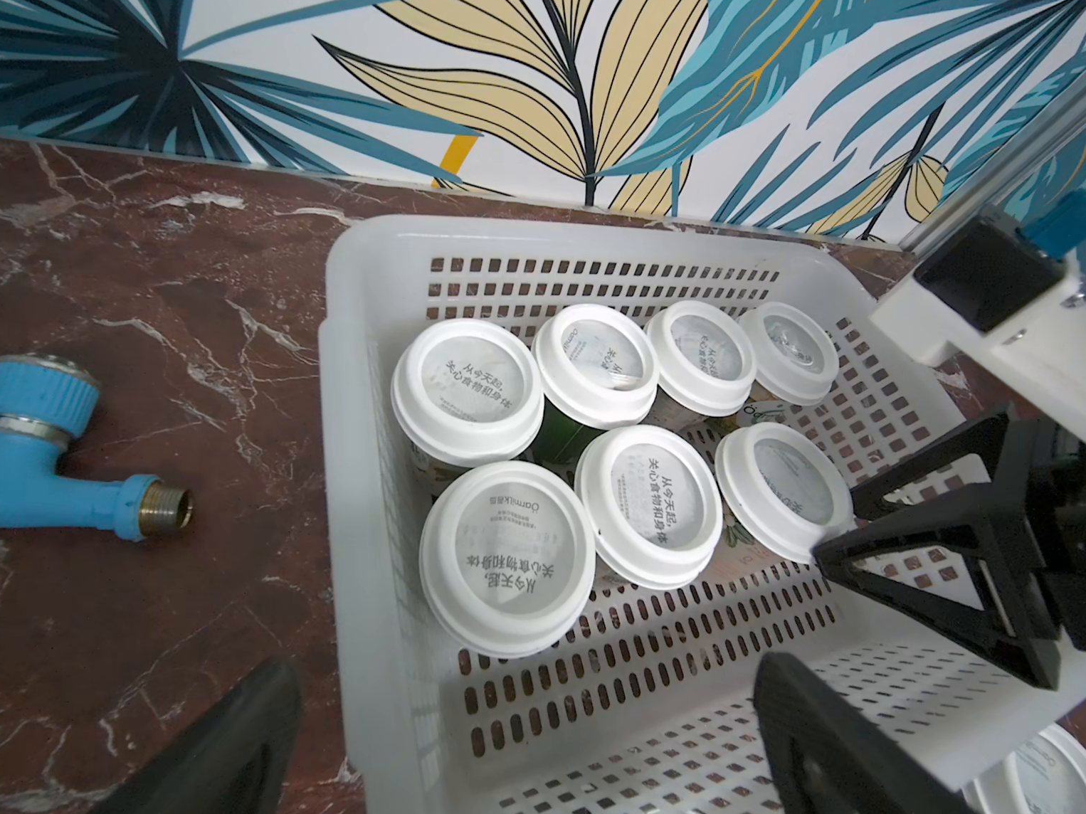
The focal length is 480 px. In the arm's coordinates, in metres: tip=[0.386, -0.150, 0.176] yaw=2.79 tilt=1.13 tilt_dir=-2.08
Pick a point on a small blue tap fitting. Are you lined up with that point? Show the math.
Small blue tap fitting: pixel (36, 403)
Where the gripper would land if lowered straight down: (414, 730)
Offset right in the image: about -0.184 m
Offset up in the image: about 0.109 m
Image right, in the arm's axes = (cos(yaw), sin(yaw)) = (cos(2.79), sin(2.79)) = (-0.939, 0.344)
Image up, in the arm's axes = (-sin(yaw), cos(yaw)) = (-0.344, -0.939)
Move = offset right * image right + offset up * image up = -0.184 * (-0.939, 0.344) + 0.109 * (-0.344, -0.939) = (0.135, -0.166) m
Goal = tip + move = (0.386, -0.150) + (0.135, -0.166) = (0.521, -0.316) m
Distance to move = sqrt(0.135^2 + (-0.166)^2) = 0.214 m
Lined up (within 0.02 m)? 0.214 >= 0.02, so no
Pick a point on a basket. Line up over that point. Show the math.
Basket: pixel (605, 732)
Where the gripper would land if lowered straight down: (414, 730)
Offset right in the image: about 0.093 m
Offset up in the image: about 0.001 m
Image right, in the arm's axes = (cos(yaw), sin(yaw)) = (cos(2.79), sin(2.79)) = (-0.939, 0.344)
Image up, in the arm's axes = (-sin(yaw), cos(yaw)) = (-0.344, -0.939)
Move = offset right * image right + offset up * image up = 0.093 * (-0.939, 0.344) + 0.001 * (-0.344, -0.939) = (-0.088, 0.031) m
Goal = tip + move = (0.386, -0.150) + (-0.088, 0.031) = (0.298, -0.119) m
Distance to move = sqrt((-0.088)^2 + 0.031^2) = 0.093 m
Already lined up (within 0.02 m)? 0.093 >= 0.02, so no
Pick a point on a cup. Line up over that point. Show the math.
Cup: pixel (506, 548)
Where the gripper would land if lowered straight down: (414, 730)
Offset right in the image: about 0.019 m
Offset up in the image: about 0.055 m
Image right, in the arm's axes = (cos(yaw), sin(yaw)) = (cos(2.79), sin(2.79)) = (-0.939, 0.344)
Image up, in the arm's axes = (-sin(yaw), cos(yaw)) = (-0.344, -0.939)
Move = offset right * image right + offset up * image up = 0.019 * (-0.939, 0.344) + 0.055 * (-0.344, -0.939) = (-0.037, -0.045) m
Goal = tip + move = (0.386, -0.150) + (-0.037, -0.045) = (0.349, -0.195) m
Distance to move = sqrt((-0.037)^2 + (-0.045)^2) = 0.058 m
Already lined up (within 0.02 m)? 0.058 >= 0.02, so no
